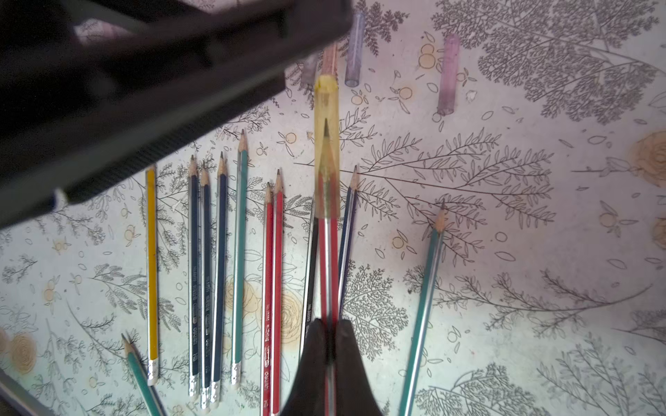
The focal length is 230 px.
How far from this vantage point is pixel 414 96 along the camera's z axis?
163 millimetres

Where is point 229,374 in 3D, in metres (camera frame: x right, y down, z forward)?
(-0.080, 0.126, 0.186)

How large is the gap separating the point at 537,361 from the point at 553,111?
0.468 ft

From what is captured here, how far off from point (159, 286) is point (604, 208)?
1.063 feet

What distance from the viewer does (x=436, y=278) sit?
0.154 meters

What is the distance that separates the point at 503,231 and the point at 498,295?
3.8 cm

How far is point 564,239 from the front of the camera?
14.0 centimetres

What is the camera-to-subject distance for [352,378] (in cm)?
6.6

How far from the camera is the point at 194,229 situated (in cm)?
19.4

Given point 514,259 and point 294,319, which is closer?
point 514,259

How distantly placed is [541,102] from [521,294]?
112mm

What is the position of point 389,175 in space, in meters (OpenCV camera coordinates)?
(0.043, -0.019, 0.164)

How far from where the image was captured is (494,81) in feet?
0.500

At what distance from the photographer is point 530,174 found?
0.477 ft

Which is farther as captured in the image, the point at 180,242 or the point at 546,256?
the point at 180,242

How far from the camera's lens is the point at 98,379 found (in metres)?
0.217

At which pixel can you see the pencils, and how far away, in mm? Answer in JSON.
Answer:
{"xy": [277, 287], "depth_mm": 174}
